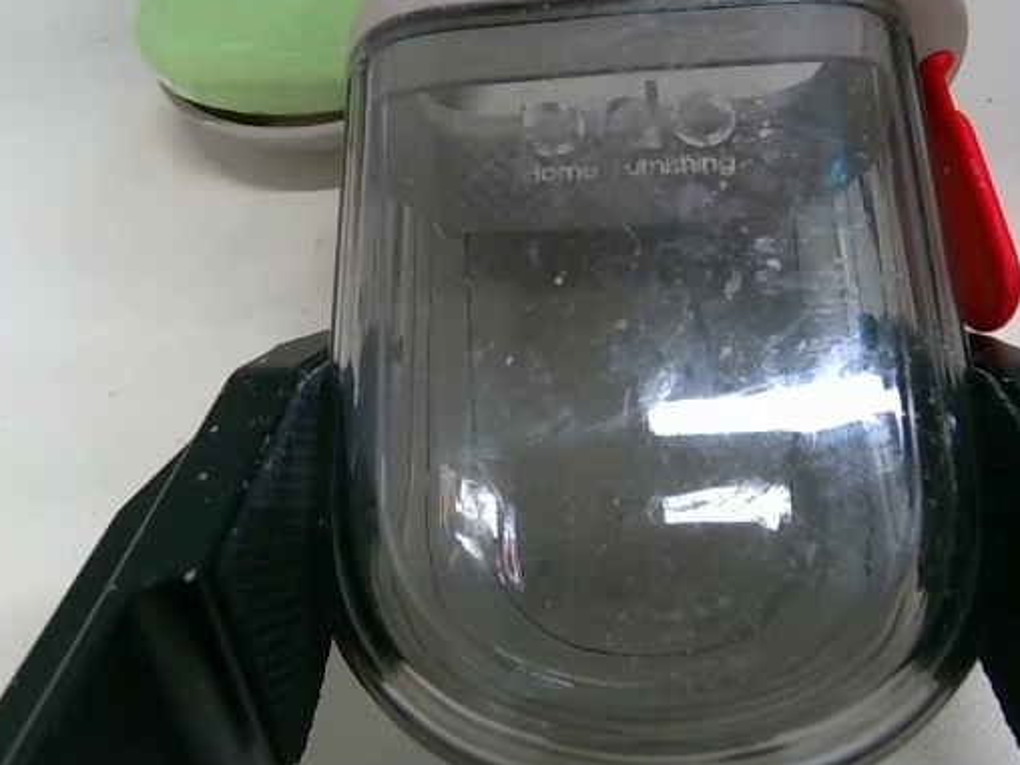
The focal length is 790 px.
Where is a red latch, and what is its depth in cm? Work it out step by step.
Location: (976, 215)
Edges: (938, 52), (999, 329)
Size in pixels = √((999 − 938)² + (329 − 52)²) = 284 px
Physical size ≈ 3.3 cm
Depth = focal length × physical size ÷ size in pixels = 790 × 3.3 ÷ 284 = 9.2 cm
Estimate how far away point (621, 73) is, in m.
0.085
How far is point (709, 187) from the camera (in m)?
0.082
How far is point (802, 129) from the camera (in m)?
0.082
